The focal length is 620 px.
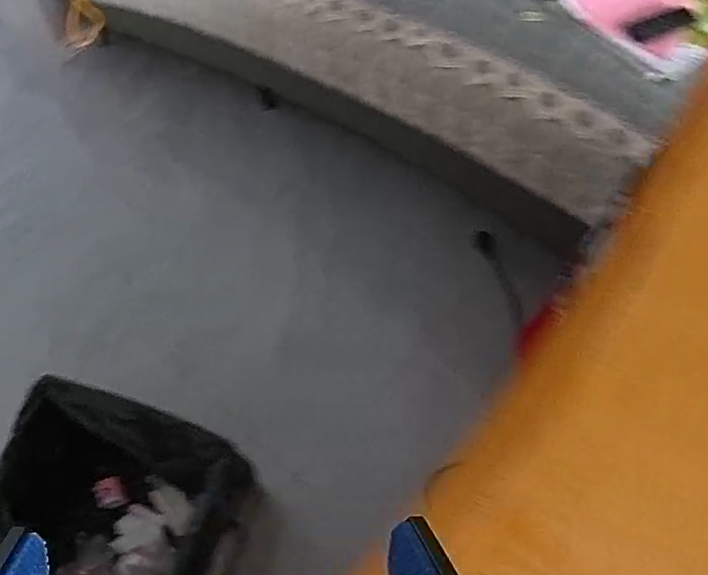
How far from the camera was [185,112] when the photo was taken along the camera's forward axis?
1.375 metres

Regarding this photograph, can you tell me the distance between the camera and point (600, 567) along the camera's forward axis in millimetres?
195

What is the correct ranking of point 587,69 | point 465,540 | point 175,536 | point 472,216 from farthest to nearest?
1. point 472,216
2. point 175,536
3. point 587,69
4. point 465,540

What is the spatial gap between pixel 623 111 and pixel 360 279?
55.1 centimetres

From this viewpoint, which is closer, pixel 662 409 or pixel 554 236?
pixel 662 409

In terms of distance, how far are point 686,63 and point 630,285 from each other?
0.639 metres

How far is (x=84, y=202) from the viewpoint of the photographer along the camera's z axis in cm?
125.8

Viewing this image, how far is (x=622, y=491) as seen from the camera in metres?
0.209

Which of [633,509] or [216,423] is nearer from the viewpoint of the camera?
[633,509]

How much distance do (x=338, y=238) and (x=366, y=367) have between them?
10.35 inches

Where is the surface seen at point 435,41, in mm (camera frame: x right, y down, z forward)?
(118, -323, 769)

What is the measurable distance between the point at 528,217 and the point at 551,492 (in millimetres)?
704

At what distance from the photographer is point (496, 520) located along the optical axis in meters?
0.207

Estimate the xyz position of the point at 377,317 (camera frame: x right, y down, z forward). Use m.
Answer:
(0.040, 0.049, 1.030)

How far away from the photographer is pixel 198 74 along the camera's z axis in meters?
1.448

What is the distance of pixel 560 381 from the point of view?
23.4 centimetres

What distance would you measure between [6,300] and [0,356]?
5.43 inches

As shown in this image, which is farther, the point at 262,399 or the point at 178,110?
the point at 178,110

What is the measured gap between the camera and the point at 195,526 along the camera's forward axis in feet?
2.133

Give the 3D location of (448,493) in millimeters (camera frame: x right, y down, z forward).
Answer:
(36, 73, 215)

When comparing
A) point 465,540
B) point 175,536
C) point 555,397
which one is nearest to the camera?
point 465,540

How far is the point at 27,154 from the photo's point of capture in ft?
4.548

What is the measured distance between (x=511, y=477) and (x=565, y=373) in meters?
0.048
